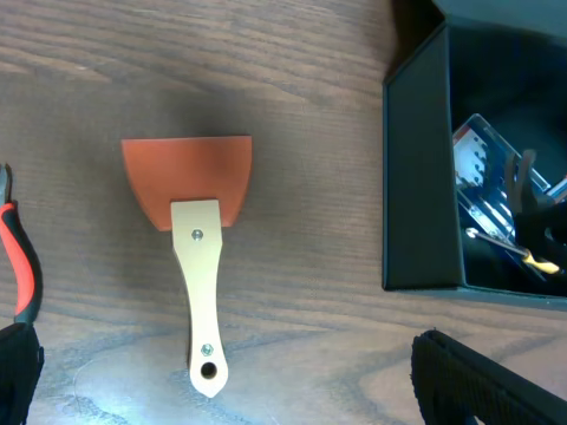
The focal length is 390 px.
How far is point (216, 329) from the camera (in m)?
0.251
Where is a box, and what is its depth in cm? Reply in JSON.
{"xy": [504, 64], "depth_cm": 29.0}
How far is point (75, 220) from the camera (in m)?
0.269
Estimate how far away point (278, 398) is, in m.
0.262
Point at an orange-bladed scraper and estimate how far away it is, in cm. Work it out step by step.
Pixel: (187, 172)
Edge pixels: (187, 139), (194, 386)
Size in the image = √((194 − 187)² + (386 − 139)²) = 247 px
True size ≈ 17.1 cm
Distance from the camera = focal length × true size ÷ size in the image = 390 × 17.1 ÷ 247 = 27.0 cm
